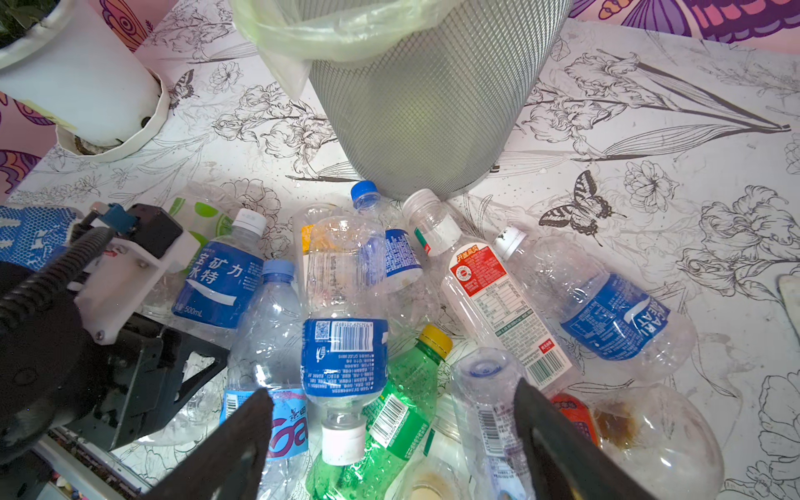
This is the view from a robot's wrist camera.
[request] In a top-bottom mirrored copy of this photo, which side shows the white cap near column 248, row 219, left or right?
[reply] Left.
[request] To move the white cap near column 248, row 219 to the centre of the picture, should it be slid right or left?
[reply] Right.
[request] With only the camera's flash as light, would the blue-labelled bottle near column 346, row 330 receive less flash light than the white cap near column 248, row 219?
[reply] No.
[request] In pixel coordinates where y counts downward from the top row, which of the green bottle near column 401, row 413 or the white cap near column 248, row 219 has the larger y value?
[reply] The green bottle.
